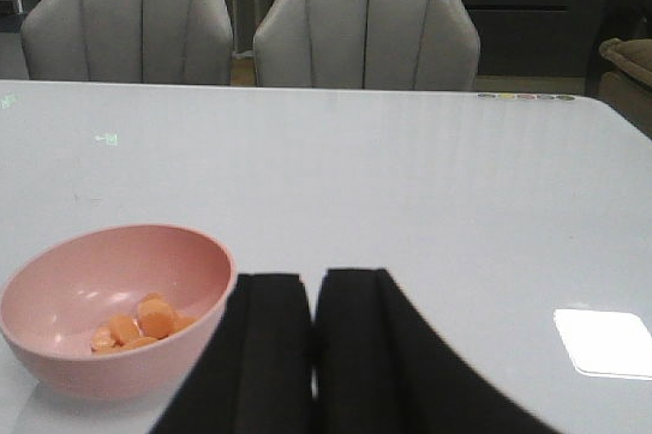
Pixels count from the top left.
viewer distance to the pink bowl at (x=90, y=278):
39.7 cm
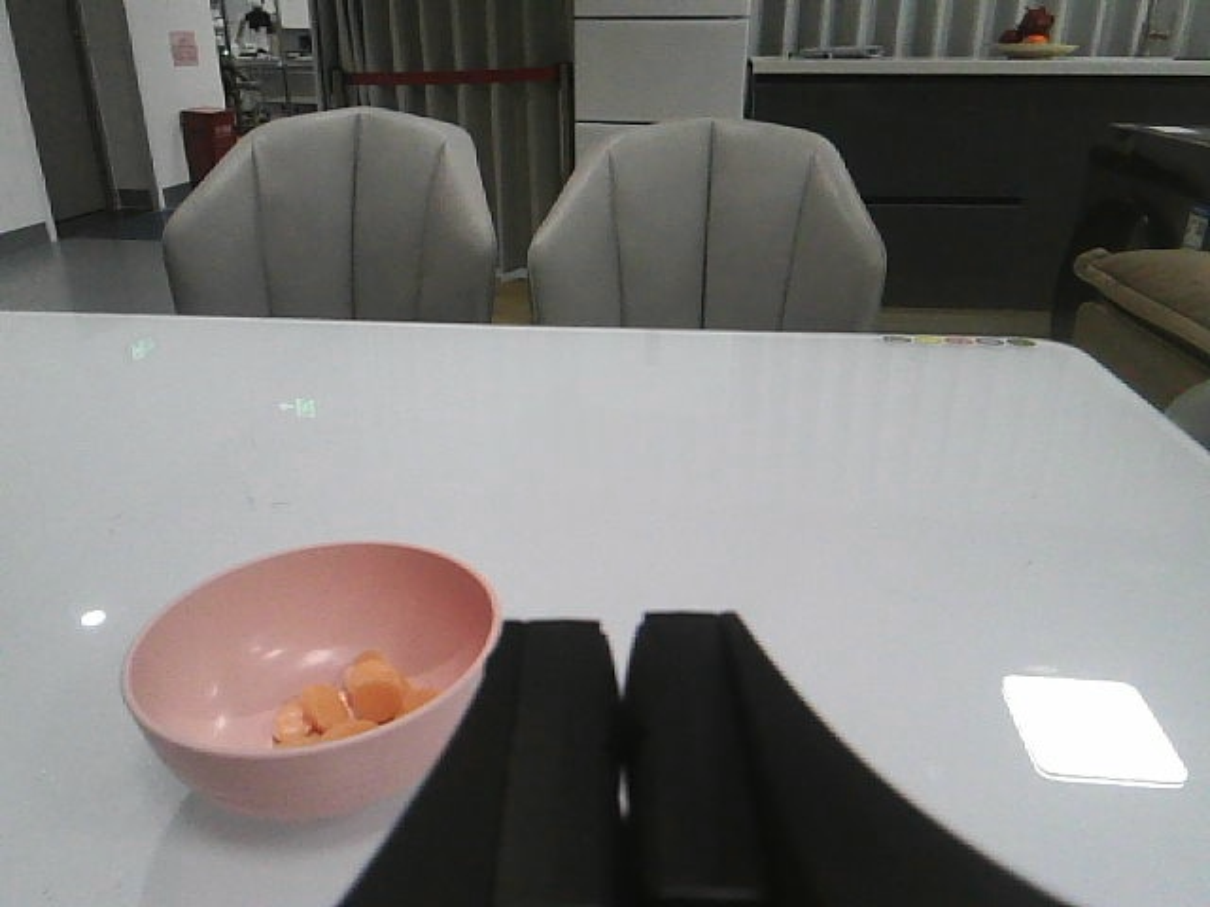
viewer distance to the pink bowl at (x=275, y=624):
39.7 cm
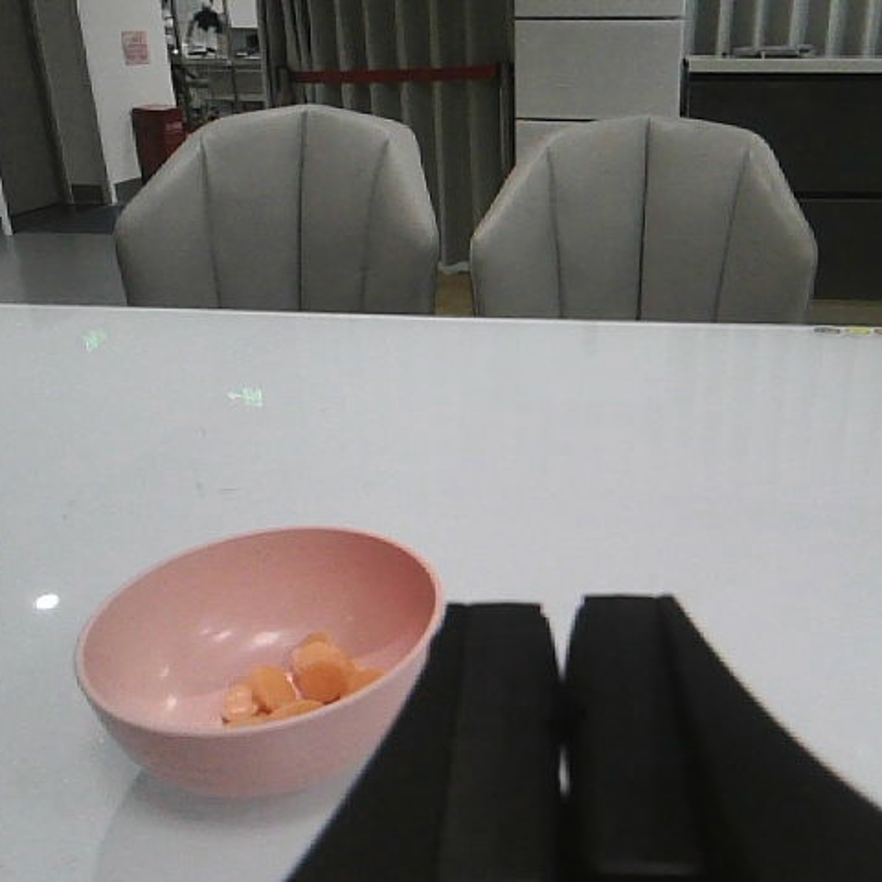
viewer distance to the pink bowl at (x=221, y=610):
39.6 cm
